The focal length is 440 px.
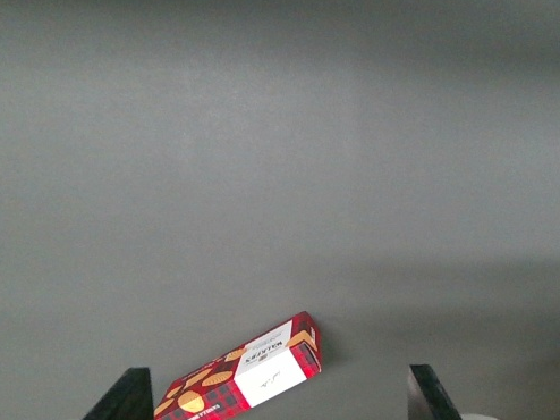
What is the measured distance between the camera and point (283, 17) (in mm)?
525

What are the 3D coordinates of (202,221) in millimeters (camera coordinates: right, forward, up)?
(-97, 565, -16)

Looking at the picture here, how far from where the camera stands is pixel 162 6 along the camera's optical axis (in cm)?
53.6

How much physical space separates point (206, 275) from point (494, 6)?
477 mm

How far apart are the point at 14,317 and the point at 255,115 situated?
0.42 metres

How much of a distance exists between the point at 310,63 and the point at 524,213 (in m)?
0.33

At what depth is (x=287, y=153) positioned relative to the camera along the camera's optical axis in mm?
546

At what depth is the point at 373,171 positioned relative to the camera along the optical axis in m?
0.54

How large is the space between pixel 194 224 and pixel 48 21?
29.4cm

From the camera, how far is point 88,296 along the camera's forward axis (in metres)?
0.59

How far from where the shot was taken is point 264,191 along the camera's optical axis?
1.817 ft

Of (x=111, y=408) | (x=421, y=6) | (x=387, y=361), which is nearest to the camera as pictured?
(x=111, y=408)

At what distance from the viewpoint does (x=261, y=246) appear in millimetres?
563

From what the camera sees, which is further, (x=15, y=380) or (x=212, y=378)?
(x=15, y=380)

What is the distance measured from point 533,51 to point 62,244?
629 millimetres

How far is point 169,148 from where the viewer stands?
0.56m

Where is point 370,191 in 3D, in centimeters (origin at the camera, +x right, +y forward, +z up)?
(11.3, 54.4, 2.3)

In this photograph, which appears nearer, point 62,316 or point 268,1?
point 268,1

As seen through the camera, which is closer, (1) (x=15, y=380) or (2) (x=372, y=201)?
(2) (x=372, y=201)

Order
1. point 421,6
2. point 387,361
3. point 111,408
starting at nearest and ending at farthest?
point 111,408
point 421,6
point 387,361

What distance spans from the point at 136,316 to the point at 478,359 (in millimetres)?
458

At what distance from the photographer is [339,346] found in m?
0.57

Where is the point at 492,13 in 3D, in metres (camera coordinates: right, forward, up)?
(0.249, 0.506, 0.230)
